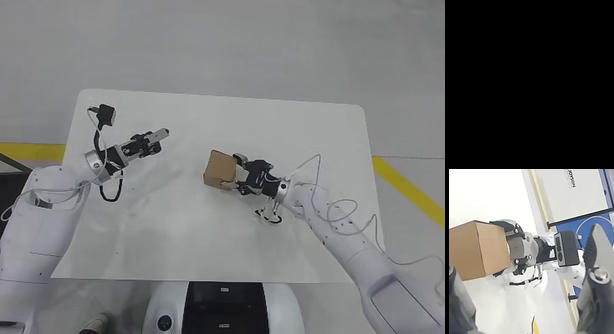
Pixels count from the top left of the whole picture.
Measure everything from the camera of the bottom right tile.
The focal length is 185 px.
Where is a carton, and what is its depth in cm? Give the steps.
Pixel: (474, 250)
Edge pixels: (465, 223), (484, 277)
Apparent size = √((484 − 465)² + (277 − 223)²) = 57 px
Physical size ≈ 8.4 cm
Depth = focal length × physical size ÷ apparent size = 185 × 8.4 ÷ 57 = 27.3 cm
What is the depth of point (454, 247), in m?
0.279
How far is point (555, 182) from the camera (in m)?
3.035
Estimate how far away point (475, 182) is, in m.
0.433
